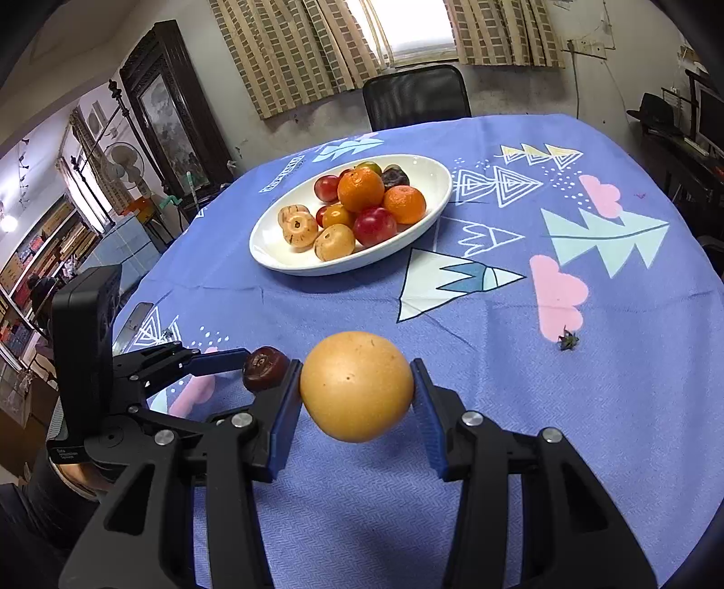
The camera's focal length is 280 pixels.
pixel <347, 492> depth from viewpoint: 13.7 cm
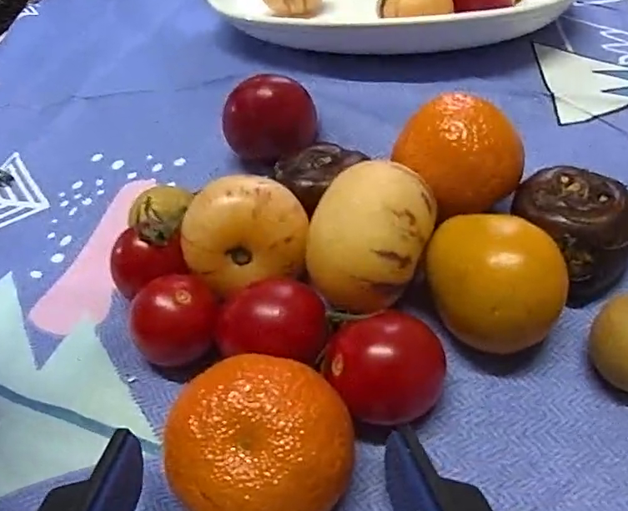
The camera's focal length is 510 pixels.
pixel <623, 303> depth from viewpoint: 12.4 cm
